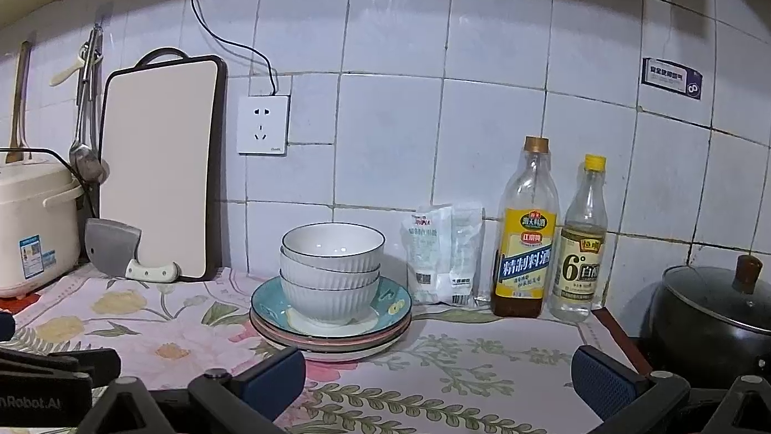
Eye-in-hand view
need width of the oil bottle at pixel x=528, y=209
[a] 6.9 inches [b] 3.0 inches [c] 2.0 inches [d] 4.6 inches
b
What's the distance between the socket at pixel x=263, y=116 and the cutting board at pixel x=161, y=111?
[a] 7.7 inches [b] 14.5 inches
a
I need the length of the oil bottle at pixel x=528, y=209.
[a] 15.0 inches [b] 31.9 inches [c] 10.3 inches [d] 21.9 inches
c
